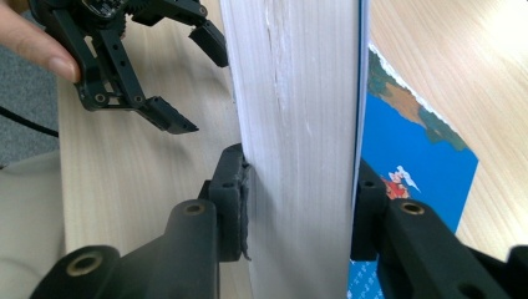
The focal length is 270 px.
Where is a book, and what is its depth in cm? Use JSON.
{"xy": [299, 94], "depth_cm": 7.6}
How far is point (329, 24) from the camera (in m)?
0.068
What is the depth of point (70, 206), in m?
0.207
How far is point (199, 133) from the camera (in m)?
0.244
